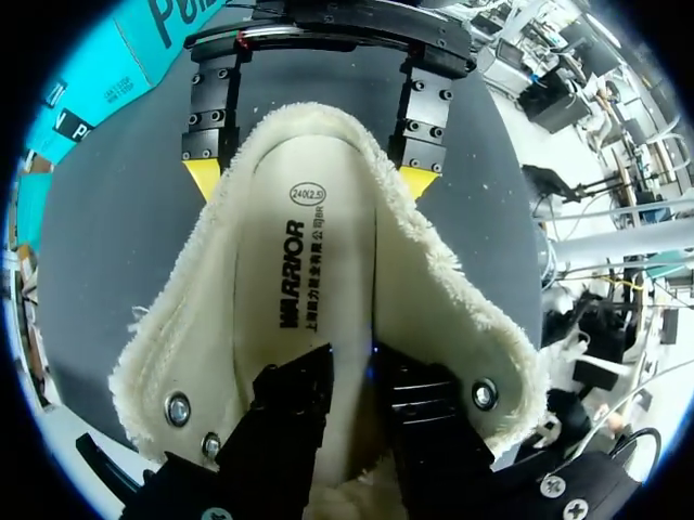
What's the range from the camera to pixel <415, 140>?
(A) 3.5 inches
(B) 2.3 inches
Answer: (A) 3.5 inches
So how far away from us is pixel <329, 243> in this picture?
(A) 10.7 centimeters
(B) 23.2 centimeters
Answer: (A) 10.7 centimeters
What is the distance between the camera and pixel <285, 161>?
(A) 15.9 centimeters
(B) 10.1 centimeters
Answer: (B) 10.1 centimeters
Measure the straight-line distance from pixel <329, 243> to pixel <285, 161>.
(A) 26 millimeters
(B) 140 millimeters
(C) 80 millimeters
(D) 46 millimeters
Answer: (D) 46 millimeters
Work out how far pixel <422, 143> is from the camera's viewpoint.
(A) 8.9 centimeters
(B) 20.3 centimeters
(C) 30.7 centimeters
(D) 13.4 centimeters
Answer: (A) 8.9 centimeters
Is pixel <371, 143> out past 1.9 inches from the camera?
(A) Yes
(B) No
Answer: (A) Yes
